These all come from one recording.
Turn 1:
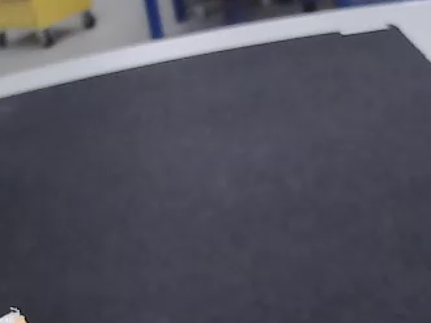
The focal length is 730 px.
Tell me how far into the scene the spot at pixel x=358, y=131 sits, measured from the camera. In camera coordinates, the spot at pixel x=358, y=131 has a depth of 66.9 cm.
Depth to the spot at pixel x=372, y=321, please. The spot at pixel x=372, y=321 lies at roughly 41.3 cm from the camera.
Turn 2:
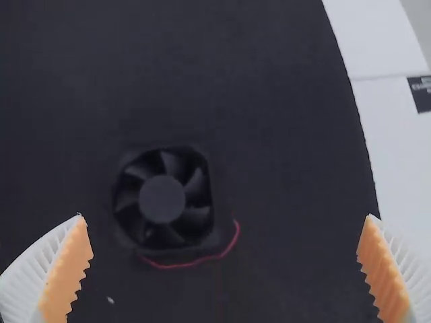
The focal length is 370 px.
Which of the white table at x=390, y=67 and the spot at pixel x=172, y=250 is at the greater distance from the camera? From the camera's viewpoint, the farther of the white table at x=390, y=67 and the spot at pixel x=172, y=250 is the white table at x=390, y=67.
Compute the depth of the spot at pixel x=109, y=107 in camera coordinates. By my estimate, the spot at pixel x=109, y=107 is 37.0 cm from the camera.
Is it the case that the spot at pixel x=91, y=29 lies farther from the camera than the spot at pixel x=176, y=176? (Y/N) Y
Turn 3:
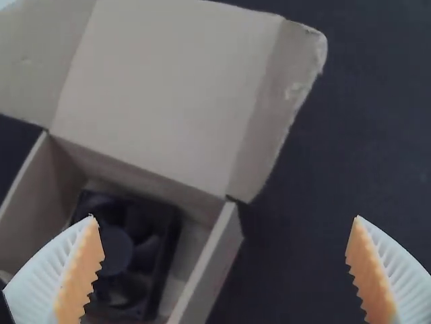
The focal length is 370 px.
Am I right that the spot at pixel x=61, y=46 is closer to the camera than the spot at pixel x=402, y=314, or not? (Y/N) N
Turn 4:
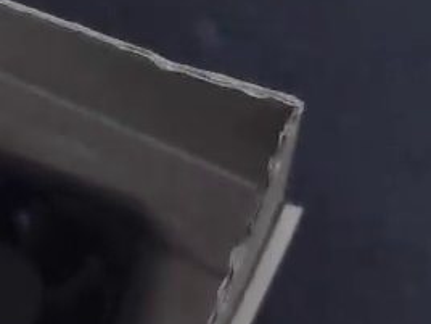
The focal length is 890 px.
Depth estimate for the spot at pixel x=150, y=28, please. In this image, the depth of the spot at pixel x=150, y=28 is roughly 42.8 cm.
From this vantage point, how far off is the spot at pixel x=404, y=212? The z-distance from the camera to the spot at pixel x=404, y=212 is 39.5 cm.
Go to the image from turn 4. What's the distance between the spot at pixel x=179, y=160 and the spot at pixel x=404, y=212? As the crow flies, the spot at pixel x=179, y=160 to the spot at pixel x=404, y=212 is 14.3 cm.
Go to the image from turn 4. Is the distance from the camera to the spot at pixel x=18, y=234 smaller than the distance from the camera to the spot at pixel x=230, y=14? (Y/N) Y
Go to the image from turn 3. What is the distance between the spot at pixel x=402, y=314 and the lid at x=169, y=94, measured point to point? A string stretched from the spot at pixel x=402, y=314 to the lid at x=169, y=94 would measure 20.7 cm.
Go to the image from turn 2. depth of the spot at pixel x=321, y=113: Seen from the camera, the spot at pixel x=321, y=113 lies at a depth of 36.8 cm.
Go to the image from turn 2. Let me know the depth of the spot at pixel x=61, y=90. The photo places the spot at pixel x=61, y=90 at a depth of 37.4 cm.
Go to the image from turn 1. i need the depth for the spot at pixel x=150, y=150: The depth at the spot at pixel x=150, y=150 is 71.9 cm.
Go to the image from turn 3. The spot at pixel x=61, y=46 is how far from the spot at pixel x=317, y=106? In the real scene, the spot at pixel x=317, y=106 and the spot at pixel x=61, y=46 are separated by 25.9 cm, point to point.
